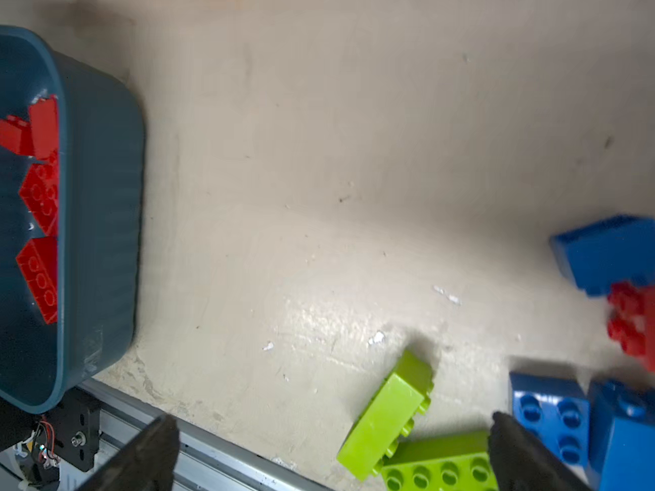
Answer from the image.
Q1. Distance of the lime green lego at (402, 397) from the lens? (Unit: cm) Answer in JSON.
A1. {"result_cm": 18.0}

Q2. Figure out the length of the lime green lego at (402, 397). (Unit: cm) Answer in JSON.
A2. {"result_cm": 7.2}

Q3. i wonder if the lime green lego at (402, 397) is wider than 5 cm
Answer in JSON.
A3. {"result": false}

